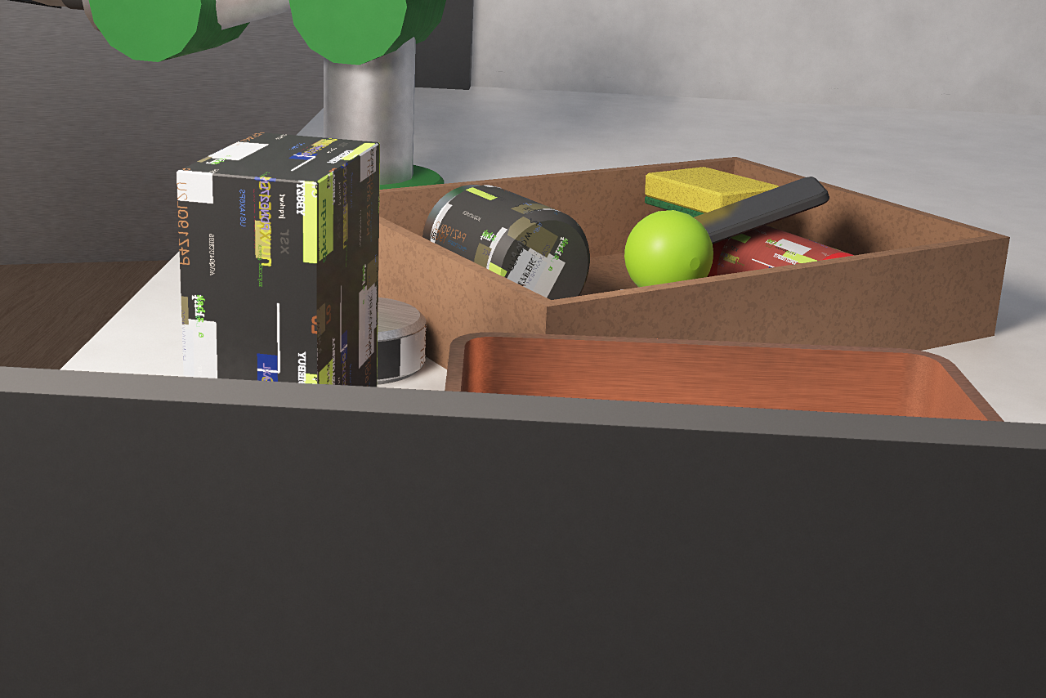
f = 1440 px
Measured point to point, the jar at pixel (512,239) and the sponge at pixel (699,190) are 21.0 cm apart.
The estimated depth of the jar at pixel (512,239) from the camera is 98.0 cm.
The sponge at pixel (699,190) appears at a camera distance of 112.4 cm.
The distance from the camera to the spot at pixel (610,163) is 159.3 cm.
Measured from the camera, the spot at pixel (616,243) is 121.5 cm away.
